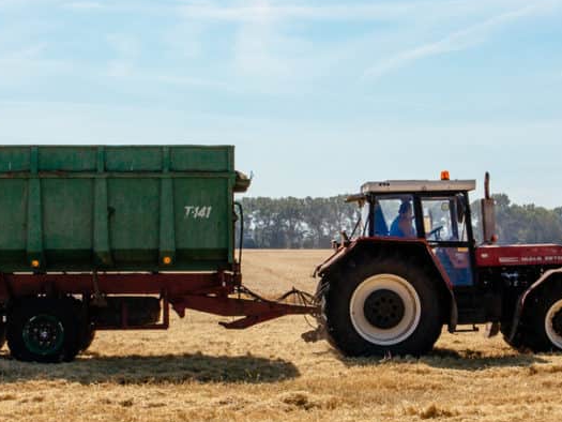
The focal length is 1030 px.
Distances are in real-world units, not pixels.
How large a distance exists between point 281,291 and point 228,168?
16.7 m

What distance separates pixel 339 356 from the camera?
46.9 feet

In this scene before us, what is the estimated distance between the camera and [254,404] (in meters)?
10.4

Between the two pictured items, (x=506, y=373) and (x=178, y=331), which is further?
(x=178, y=331)

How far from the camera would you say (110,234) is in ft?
46.1

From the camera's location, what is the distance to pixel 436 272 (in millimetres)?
13983

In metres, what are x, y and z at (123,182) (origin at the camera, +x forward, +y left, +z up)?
(14.16, 2.13, 0.38)

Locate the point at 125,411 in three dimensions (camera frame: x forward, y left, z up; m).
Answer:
(10.21, 1.52, -1.98)

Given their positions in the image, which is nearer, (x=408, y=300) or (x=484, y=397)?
(x=484, y=397)

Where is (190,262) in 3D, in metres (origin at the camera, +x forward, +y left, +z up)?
(14.17, 1.24, -0.71)

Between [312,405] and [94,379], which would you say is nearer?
[312,405]

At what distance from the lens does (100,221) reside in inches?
554

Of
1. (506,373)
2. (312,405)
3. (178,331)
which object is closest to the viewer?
(312,405)

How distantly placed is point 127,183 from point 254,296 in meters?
2.40

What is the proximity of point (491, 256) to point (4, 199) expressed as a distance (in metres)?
6.73

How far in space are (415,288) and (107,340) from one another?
5803 millimetres

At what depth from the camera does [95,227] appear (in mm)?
14043

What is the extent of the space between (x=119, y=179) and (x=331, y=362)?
12.4 ft

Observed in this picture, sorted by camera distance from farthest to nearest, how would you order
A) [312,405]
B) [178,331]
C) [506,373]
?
[178,331] → [506,373] → [312,405]

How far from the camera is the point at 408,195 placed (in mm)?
14090

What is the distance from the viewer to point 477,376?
12151mm

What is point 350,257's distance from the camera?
14.0 meters

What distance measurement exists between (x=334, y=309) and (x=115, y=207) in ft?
10.7
